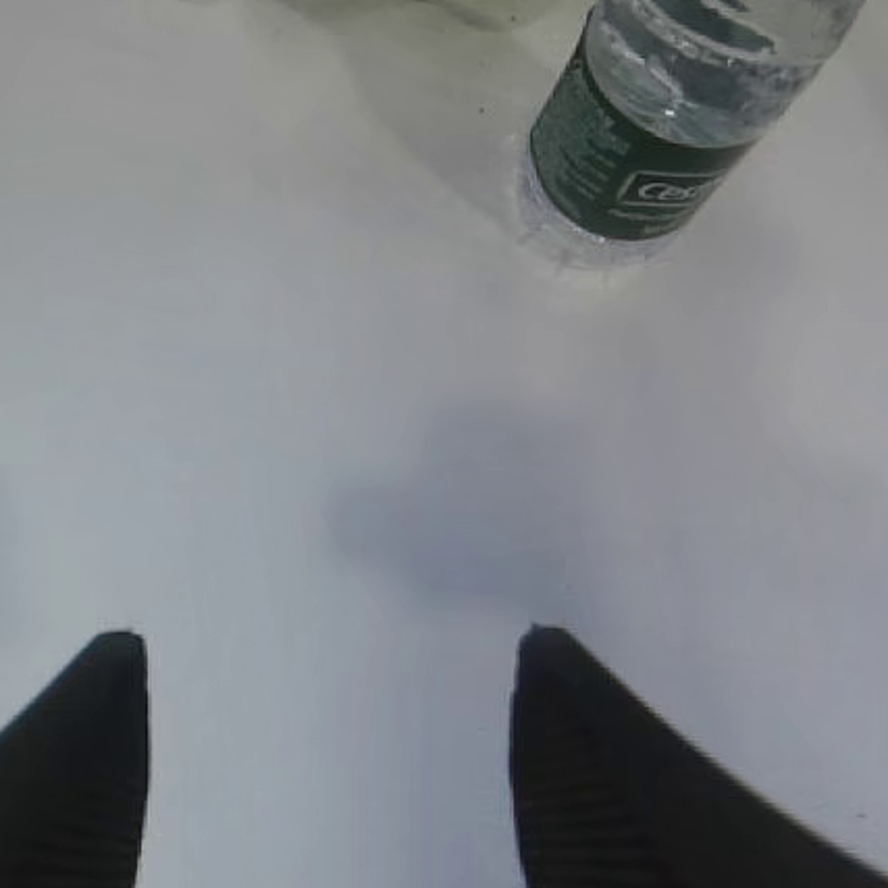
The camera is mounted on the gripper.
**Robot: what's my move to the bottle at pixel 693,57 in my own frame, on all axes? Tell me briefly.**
The bottle at pixel 693,57 is 9.1 centimetres right, 6.9 centimetres up and 17.2 centimetres forward.

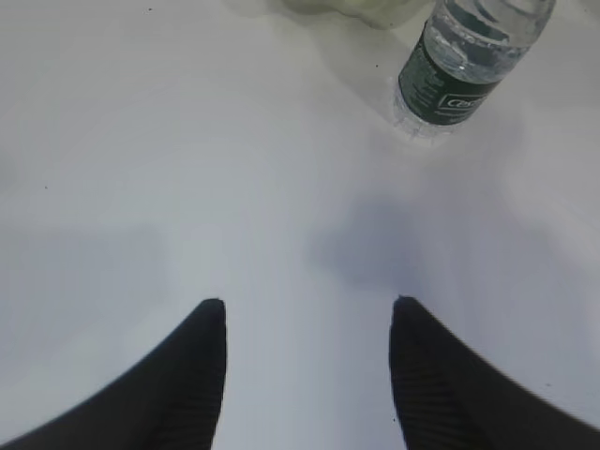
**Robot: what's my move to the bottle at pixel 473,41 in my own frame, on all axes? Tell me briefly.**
The bottle at pixel 473,41 is 9.2 centimetres right, 6.8 centimetres up and 17.1 centimetres forward.

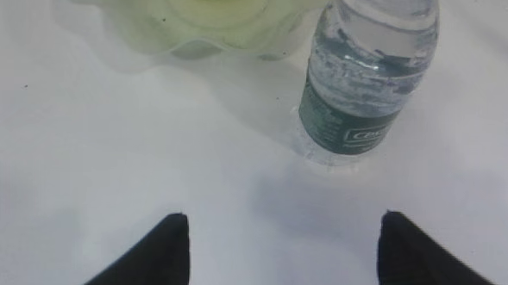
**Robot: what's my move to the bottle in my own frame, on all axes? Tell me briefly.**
The bottle is 4.1 centimetres right, 4.3 centimetres up and 8.9 centimetres forward.

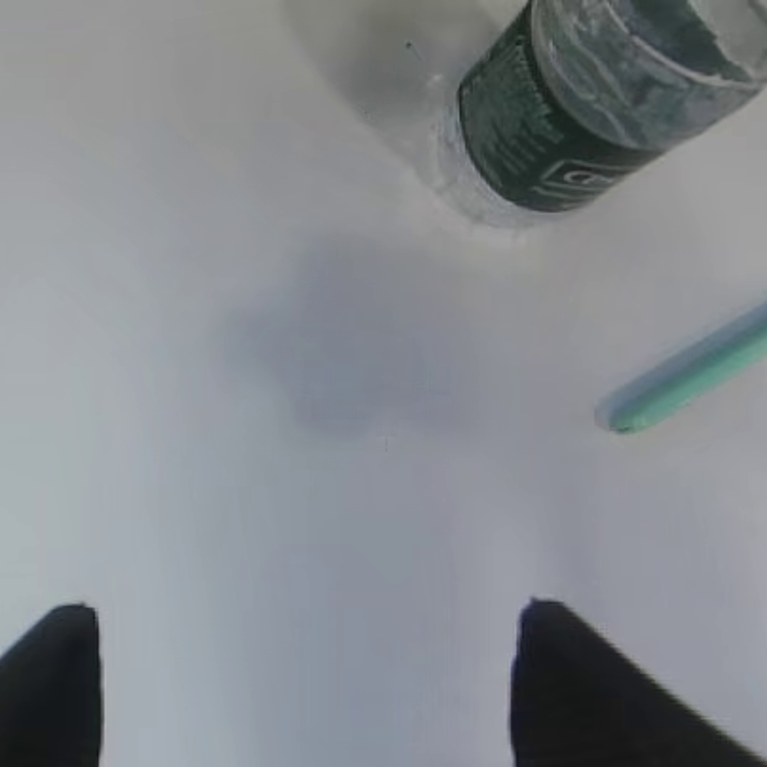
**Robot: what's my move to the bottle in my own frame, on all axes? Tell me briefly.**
The bottle is 7.3 centimetres right, 6.7 centimetres up and 15.3 centimetres forward.

